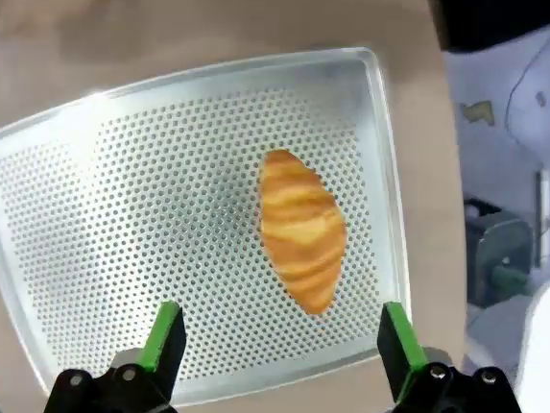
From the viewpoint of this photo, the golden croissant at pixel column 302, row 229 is 10 inches away.
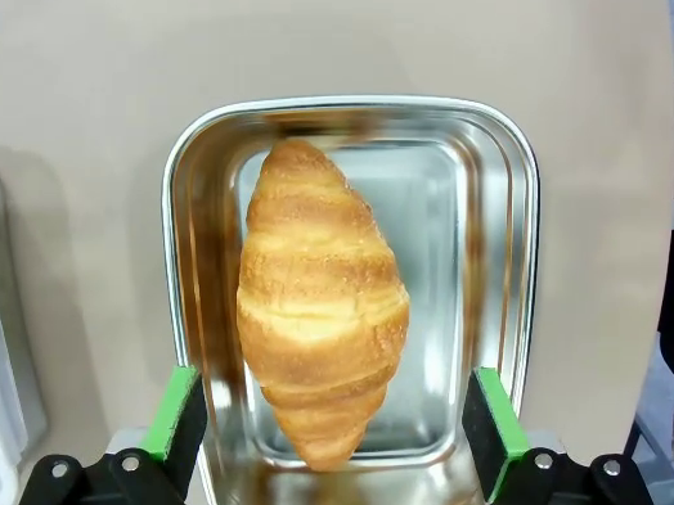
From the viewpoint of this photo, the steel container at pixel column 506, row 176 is 6 inches away.
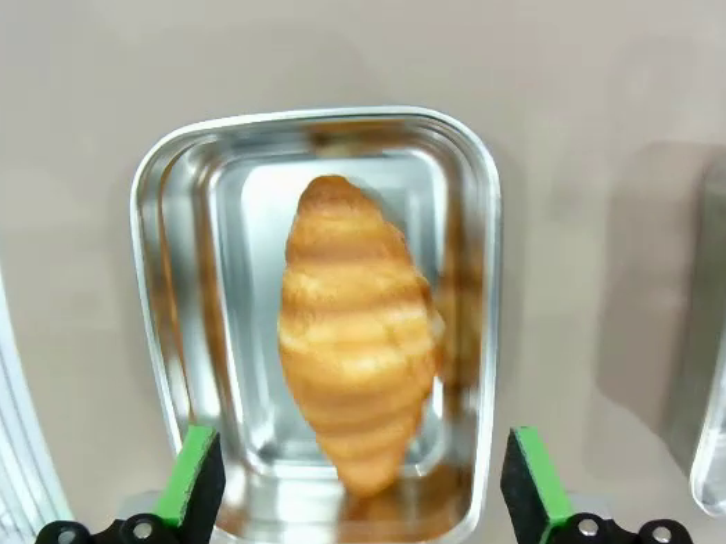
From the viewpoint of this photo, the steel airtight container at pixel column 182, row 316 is 8 inches away.
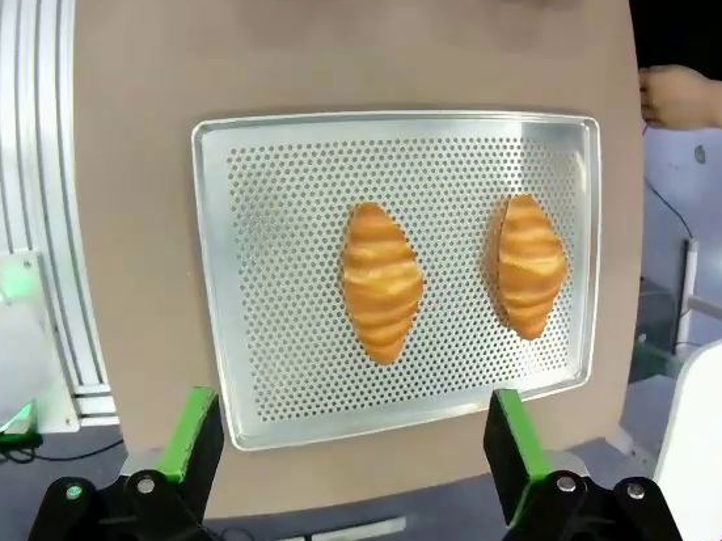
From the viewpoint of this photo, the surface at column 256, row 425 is 17 inches away.
